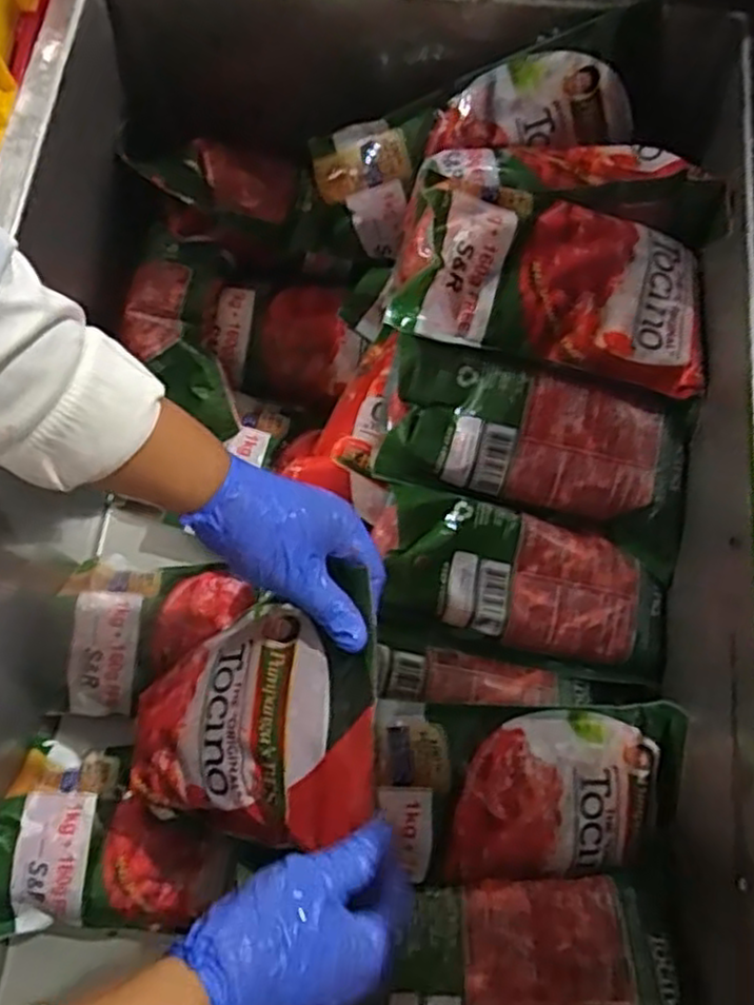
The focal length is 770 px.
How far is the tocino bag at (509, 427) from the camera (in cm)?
52.5
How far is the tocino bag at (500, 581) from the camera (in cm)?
52.5
